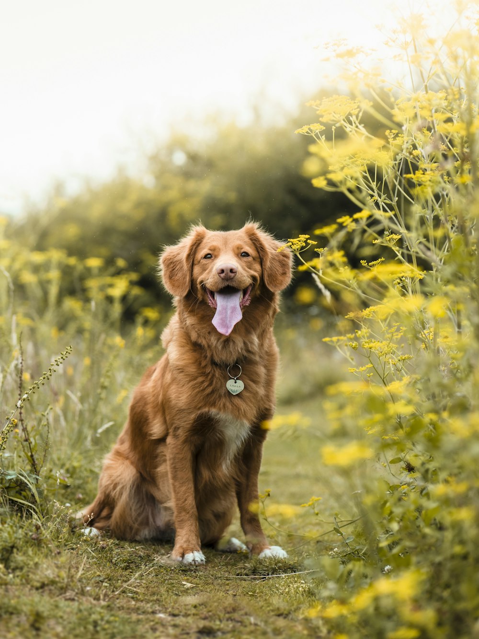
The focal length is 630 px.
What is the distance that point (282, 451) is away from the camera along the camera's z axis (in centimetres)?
702

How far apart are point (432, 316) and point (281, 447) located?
5.27 m

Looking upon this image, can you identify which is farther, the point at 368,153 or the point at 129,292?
the point at 129,292

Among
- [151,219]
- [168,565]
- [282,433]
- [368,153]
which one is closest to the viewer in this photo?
[282,433]

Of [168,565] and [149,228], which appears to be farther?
[149,228]

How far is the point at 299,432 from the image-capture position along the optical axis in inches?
75.6

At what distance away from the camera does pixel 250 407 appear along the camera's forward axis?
10.2 ft

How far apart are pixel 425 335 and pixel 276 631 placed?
1.15 m

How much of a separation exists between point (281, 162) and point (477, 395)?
28.1 ft

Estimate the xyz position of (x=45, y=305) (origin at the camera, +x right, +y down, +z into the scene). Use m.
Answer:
(-2.93, -0.21, 9.43)

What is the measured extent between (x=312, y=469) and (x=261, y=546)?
91.3 inches

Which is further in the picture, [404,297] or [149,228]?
[149,228]

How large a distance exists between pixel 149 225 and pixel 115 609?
925 cm

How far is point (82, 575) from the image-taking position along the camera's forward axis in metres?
2.37

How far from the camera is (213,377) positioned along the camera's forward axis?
10.2 ft

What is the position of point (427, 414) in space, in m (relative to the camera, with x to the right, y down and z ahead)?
(0.60, 0.30, 2.00)

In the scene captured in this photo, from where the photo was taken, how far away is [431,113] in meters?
2.25

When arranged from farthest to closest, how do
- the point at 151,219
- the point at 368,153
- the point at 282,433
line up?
the point at 151,219, the point at 368,153, the point at 282,433

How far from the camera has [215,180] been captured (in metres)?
10.5

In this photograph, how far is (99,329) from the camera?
5215 millimetres

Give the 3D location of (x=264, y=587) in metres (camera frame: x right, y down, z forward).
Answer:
(0.11, 1.13, 2.65)

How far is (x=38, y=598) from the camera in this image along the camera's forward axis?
6.81 feet

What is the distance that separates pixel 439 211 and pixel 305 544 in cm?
190
